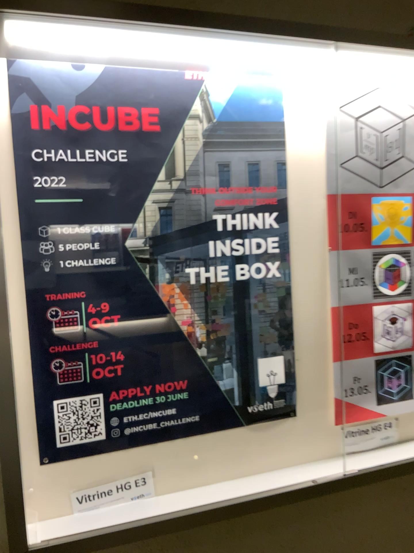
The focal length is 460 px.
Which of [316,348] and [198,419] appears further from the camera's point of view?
[316,348]

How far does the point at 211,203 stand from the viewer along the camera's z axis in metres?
1.46

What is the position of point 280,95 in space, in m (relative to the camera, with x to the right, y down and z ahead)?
(0.24, -0.58, 1.52)

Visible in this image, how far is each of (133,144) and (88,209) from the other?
235 mm

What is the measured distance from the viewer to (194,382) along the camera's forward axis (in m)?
1.48

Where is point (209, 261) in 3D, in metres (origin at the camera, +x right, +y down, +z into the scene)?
(0.01, -0.03, 1.47)

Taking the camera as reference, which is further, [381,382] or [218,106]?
[381,382]

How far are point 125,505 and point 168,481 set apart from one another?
0.15 meters

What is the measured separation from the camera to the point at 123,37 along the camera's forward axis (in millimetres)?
1245

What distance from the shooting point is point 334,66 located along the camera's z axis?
1.45 m

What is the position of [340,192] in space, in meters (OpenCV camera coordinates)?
(0.47, -0.27, 1.61)

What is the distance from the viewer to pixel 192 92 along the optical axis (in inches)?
55.7

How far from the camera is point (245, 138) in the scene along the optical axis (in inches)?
58.5

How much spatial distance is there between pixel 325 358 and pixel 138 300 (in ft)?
2.29

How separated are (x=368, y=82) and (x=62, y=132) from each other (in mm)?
993

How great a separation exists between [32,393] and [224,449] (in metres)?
0.64

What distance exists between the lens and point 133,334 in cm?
141

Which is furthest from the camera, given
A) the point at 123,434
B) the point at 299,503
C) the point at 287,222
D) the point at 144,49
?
the point at 299,503

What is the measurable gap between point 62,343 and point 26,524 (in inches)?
20.0

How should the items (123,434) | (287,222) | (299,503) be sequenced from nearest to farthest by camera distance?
(123,434) → (287,222) → (299,503)

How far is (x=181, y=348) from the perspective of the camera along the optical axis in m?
1.46

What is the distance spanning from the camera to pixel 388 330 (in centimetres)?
170

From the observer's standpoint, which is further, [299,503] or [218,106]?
[299,503]
